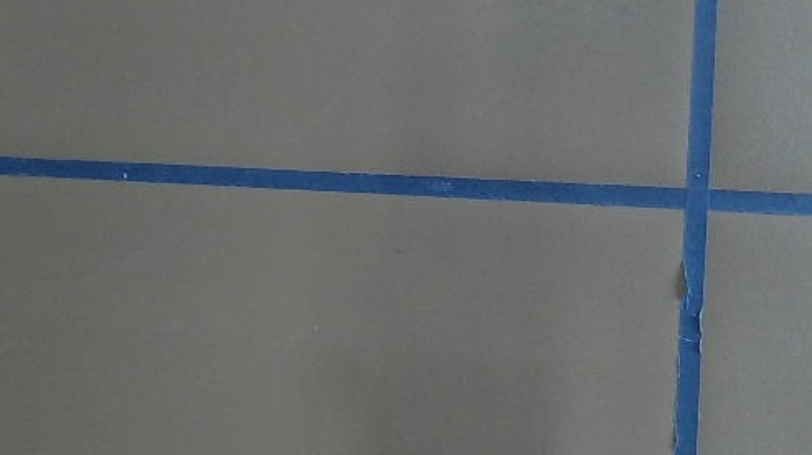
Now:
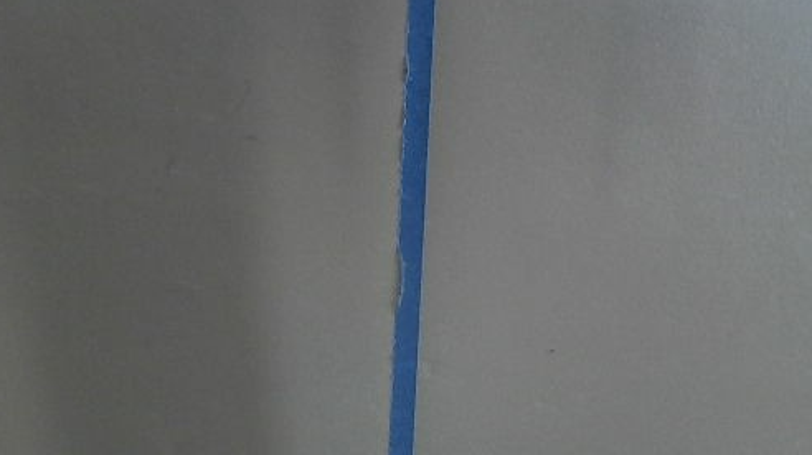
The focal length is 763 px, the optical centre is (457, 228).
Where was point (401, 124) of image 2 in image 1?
out of view
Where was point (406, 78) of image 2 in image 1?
[675, 445]
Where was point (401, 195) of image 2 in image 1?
out of view
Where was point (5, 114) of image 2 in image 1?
out of view
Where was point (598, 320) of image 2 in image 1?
out of view
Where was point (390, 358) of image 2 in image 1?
out of view
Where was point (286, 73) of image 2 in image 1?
[575, 437]
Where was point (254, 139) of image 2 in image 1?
out of view
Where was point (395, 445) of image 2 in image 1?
out of view
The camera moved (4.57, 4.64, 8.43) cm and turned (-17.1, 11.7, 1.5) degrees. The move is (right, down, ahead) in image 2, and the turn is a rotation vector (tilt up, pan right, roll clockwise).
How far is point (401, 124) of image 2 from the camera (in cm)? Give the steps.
In image 1: out of view, so can't triangulate
Depth: about 29.5 cm
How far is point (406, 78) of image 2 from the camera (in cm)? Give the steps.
In image 1: (675, 445)
Lens distortion: small
With the camera's turn undone = (675, 445) rotated by (17.1, -11.7, -1.5) degrees = (510, 204)
Parallax in y = 204 - 78 = 126 px
Pixels from centre = 204 - 228 = -24 px
Depth = (focal length * move down - pixels from centre * move ahead) / parallax = (763 * 4.64 - (-24) * 8.43) / 126 = (3540.32 - (-202.32)) / 126 = 3742.64 / 126 = 29.7 cm
